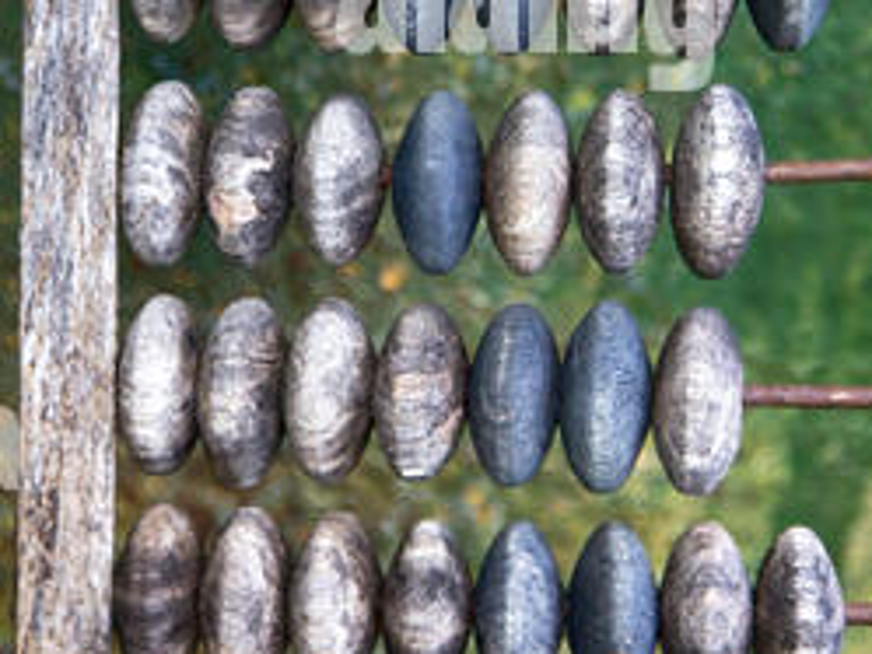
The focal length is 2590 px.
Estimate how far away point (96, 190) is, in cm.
48.2
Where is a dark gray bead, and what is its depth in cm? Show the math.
Pixel: (604, 396)
Endpoints: (604, 494), (607, 302)
Size in pixels = sqrt((607 - 604)^2 + (494 - 302)^2) = 192 px
Actual size: about 3.5 cm
Depth = focal length * actual size / size in pixels = 2590 * 3.5 / 192 = 47.2 cm
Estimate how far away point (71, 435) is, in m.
0.483
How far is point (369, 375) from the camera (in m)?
0.480
